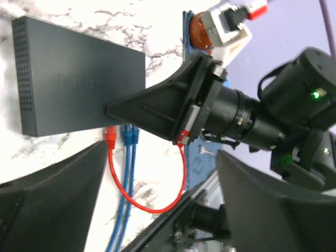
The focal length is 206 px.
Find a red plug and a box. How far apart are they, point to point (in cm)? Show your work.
Red plug: at (110, 137), depth ≈ 26.2 cm
Box: at (78, 78), depth ≈ 20.6 cm
Difference in the image plane ≈ 6.4 cm
Depth difference = 26.2 − 20.6 = 5.6 cm
Straight-line distance = √(difference in the image plane² + depth difference²) = √(6.4² + 5.6²) = 8.5 cm
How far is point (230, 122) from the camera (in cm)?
22.8
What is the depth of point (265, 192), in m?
0.076
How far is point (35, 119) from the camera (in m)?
0.173
